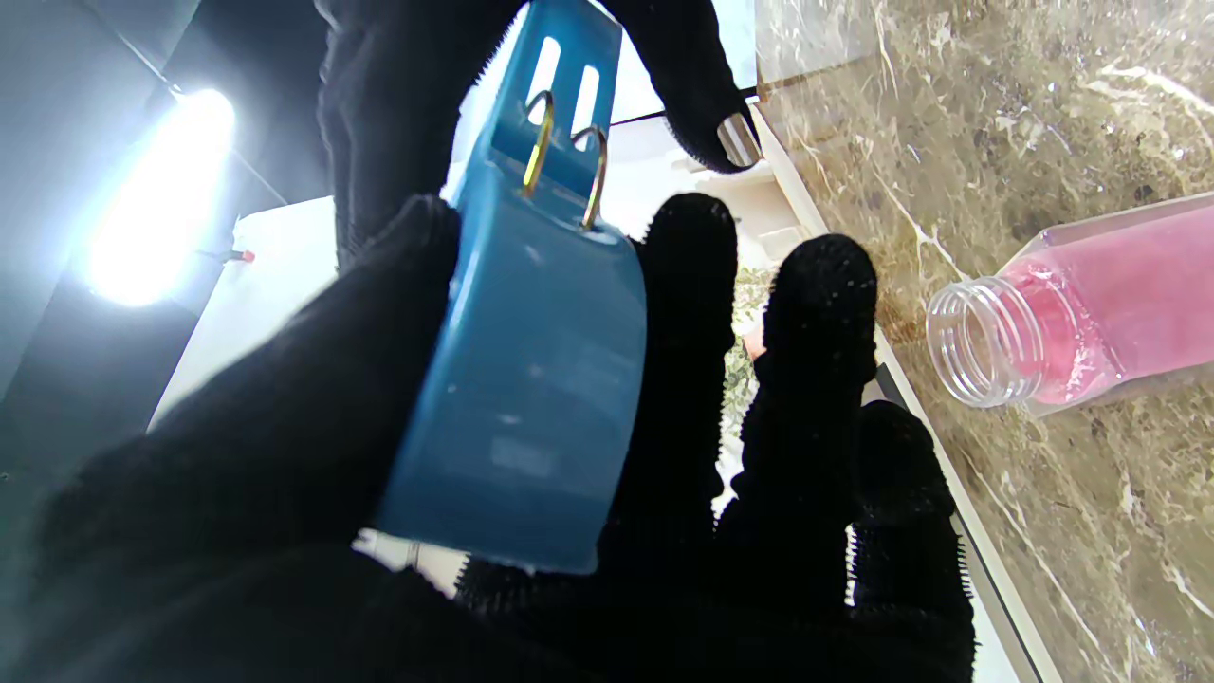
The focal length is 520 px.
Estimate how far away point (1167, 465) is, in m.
0.267
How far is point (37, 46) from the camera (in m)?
2.131
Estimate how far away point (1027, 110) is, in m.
0.306
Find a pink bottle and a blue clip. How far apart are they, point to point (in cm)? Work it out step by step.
Pink bottle: pixel (1089, 319), depth ≈ 16.6 cm
Blue clip: pixel (512, 453), depth ≈ 7.2 cm
Difference in the image plane ≈ 16.9 cm
Depth difference = 16.6 − 7.2 = 9.4 cm
Straight-line distance = √(difference in the image plane² + depth difference²) = √(16.9² + 9.4²) = 19.3 cm
